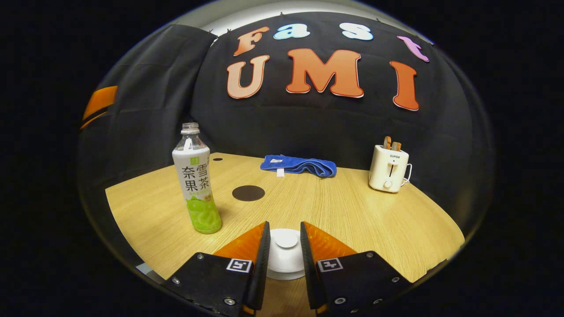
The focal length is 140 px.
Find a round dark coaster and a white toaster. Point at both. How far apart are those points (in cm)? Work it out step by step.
Round dark coaster: pixel (249, 192), depth ≈ 36.9 cm
White toaster: pixel (388, 168), depth ≈ 34.1 cm
Offset in the image plane ≈ 42.1 cm
Depth offset = 36.9 - 34.1 = 2.8 cm
Straight-line distance = sqrt(offset in the image plane^2 + depth offset^2) = sqrt(42.1^2 + 2.8^2) = 42.2 cm
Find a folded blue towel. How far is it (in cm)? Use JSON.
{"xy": [299, 165], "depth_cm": 55.4}
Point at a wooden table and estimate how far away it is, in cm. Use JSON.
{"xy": [352, 211], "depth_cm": 28.1}
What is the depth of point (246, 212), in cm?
27.7
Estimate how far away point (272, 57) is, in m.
0.541
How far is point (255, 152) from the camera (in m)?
0.736
